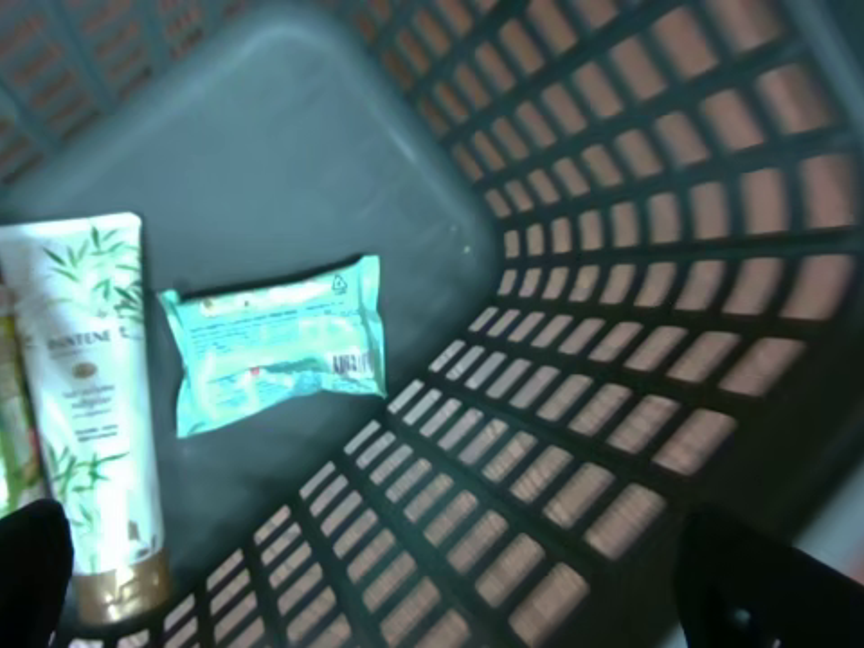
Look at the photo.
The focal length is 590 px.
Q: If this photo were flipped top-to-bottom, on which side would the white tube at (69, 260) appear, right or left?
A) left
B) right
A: A
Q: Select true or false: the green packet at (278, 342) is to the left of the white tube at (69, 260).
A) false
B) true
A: A
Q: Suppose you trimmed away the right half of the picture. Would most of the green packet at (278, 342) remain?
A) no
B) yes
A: B
